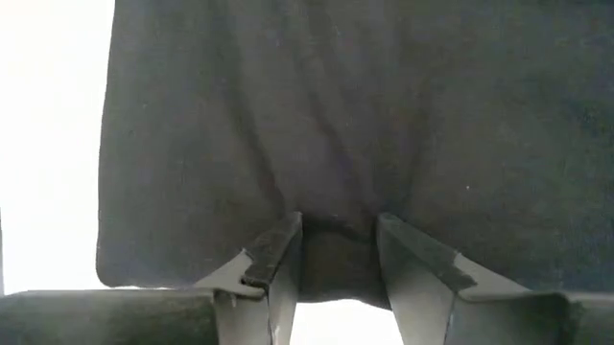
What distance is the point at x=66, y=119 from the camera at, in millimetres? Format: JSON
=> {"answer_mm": 147}
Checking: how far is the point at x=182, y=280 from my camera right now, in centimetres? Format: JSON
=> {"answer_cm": 11.5}
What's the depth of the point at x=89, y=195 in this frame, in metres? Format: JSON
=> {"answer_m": 0.141}
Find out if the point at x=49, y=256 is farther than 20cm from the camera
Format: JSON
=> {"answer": false}
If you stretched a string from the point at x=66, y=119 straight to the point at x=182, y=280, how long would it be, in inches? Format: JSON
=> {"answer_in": 3.9}
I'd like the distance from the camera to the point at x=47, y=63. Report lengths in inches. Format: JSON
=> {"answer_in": 6.0}
